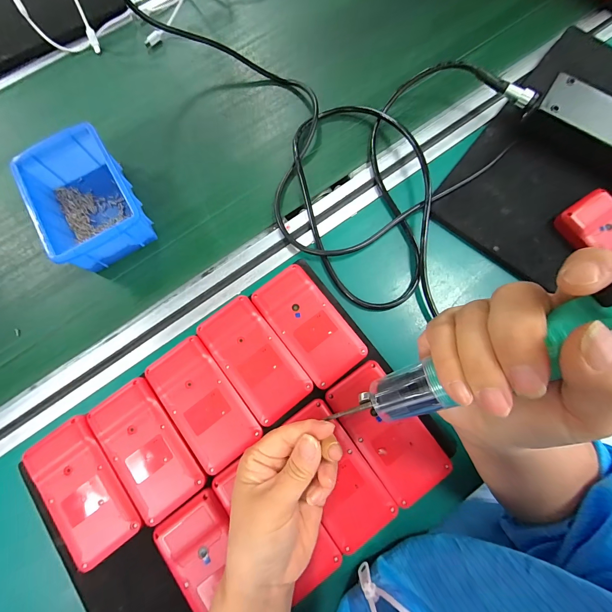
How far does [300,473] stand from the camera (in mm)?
208

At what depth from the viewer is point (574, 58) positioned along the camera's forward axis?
0.410m

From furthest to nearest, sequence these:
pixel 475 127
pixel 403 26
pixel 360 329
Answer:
pixel 403 26 > pixel 475 127 > pixel 360 329

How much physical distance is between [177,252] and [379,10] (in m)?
0.475

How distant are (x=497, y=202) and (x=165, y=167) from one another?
1.343 feet

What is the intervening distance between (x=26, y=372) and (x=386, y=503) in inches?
15.55

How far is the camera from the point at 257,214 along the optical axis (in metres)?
0.362

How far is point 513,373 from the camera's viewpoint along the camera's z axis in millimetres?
129

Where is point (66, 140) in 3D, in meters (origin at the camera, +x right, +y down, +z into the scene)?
(-0.272, -0.188, 0.339)

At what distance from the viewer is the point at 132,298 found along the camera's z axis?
348 millimetres

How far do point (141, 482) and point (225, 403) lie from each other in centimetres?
10.0

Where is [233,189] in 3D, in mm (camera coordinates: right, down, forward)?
(-90, -145, 371)

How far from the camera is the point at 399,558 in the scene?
25.7 centimetres

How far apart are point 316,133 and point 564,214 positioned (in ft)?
1.011

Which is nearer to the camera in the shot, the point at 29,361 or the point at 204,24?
the point at 29,361

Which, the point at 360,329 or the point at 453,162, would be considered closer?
the point at 360,329

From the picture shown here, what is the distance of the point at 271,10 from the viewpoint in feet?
1.514

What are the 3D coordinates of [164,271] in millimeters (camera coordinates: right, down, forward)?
(-166, -41, 351)

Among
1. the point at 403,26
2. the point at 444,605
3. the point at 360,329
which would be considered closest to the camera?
the point at 444,605

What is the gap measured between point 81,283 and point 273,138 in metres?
0.297

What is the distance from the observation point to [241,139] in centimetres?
39.1

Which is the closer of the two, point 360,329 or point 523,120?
point 360,329

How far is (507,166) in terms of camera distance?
35.7 centimetres
